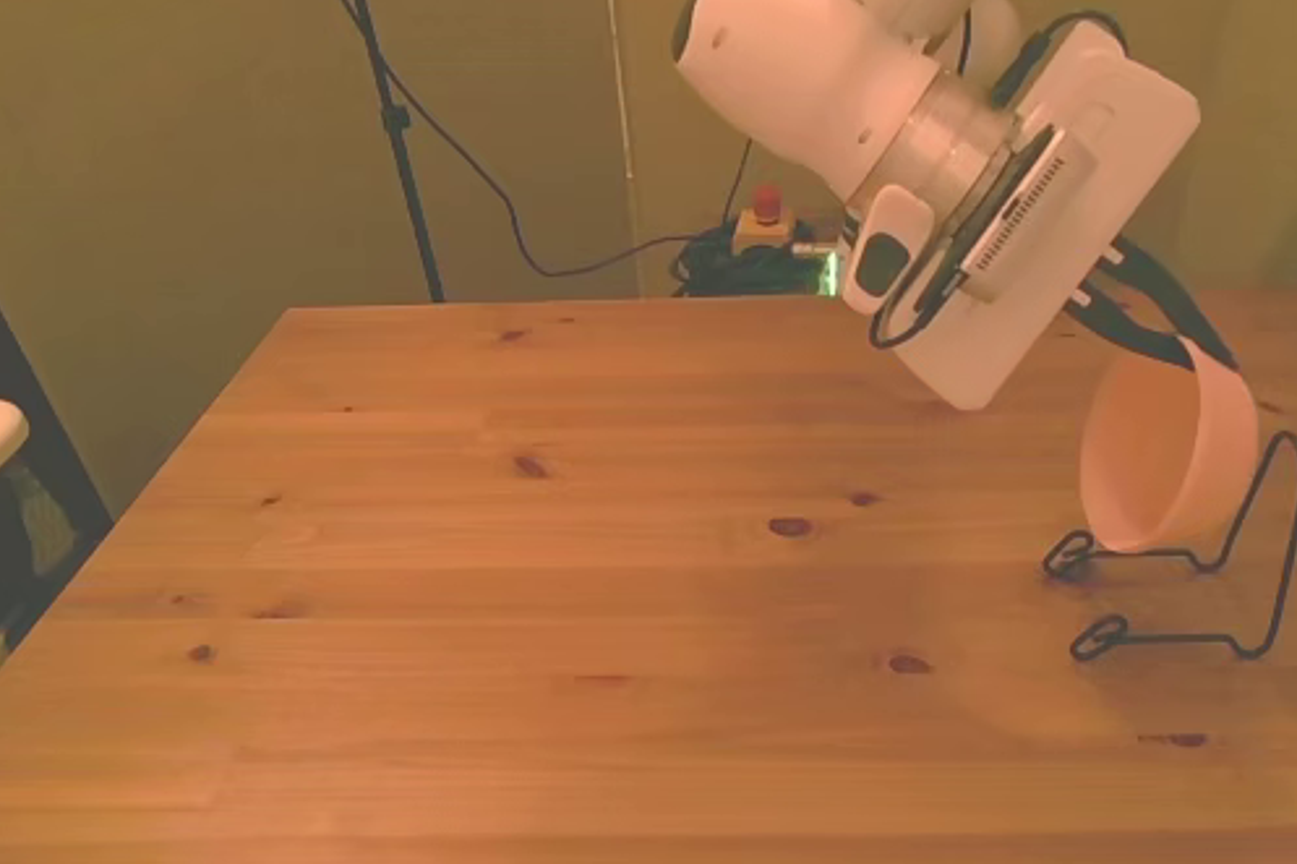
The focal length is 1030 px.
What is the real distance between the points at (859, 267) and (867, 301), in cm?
1.8
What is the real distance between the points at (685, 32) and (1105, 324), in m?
0.269
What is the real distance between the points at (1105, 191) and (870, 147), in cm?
12.5
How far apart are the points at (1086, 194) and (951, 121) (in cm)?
8.4
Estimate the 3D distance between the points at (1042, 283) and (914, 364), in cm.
7.9
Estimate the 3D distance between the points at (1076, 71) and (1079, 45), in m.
0.020
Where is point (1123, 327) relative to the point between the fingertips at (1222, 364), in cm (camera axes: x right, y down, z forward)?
-5.7, -1.9, -1.0
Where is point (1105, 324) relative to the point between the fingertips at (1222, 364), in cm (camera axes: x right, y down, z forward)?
-6.7, -2.1, -0.9
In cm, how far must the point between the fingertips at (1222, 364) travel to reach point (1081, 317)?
8.4
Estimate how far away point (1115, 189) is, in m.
0.529
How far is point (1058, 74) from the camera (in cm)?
52.2
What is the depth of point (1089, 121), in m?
0.526
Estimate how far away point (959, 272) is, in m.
0.548
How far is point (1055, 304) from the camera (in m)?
0.545
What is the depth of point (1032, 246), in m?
0.539
